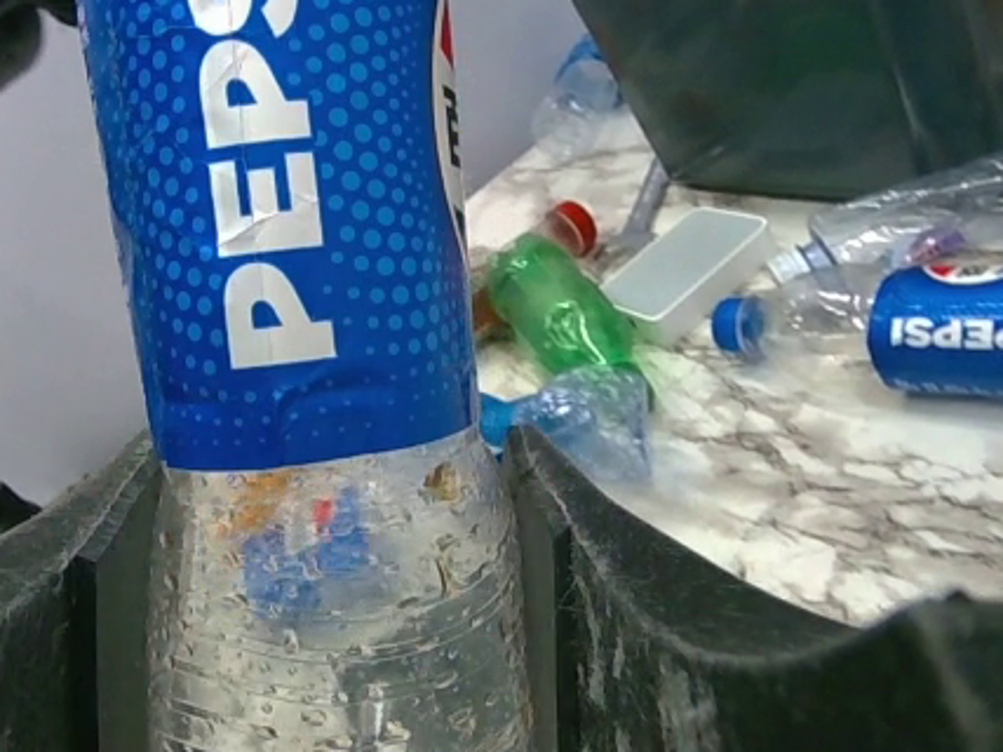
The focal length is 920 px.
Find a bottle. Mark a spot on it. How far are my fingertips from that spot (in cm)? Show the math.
Where the fingertips would meet: at (358, 445), depth: about 14.9 cm
Bottle: at (337, 687), depth: about 10.3 cm
Ahead = object depth - fingertip depth = 10.3 - 14.9 = -4.6 cm
Right of the fingertips: about -0.1 cm
Down from the fingertips: about 2.1 cm
Total distance = sqrt(ahead^2 + right^2 + down^2) = sqrt((-4.6)^2 + (-0.1)^2 + 2.1^2) = 5.1 cm
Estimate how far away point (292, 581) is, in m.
0.10
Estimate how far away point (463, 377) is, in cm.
11.8
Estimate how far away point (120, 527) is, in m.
0.10
